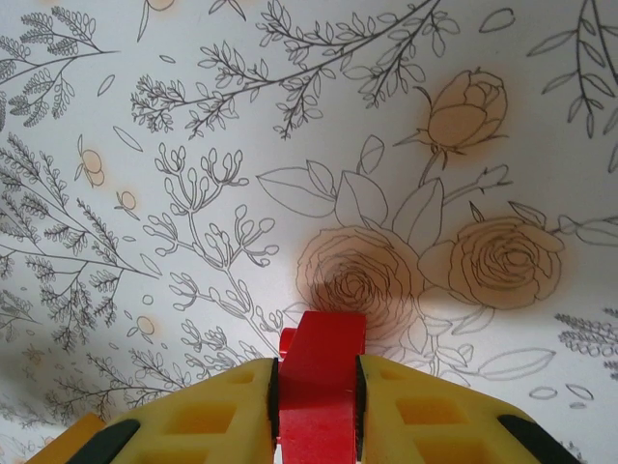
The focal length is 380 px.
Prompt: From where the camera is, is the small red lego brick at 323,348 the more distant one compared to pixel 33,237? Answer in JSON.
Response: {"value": false}

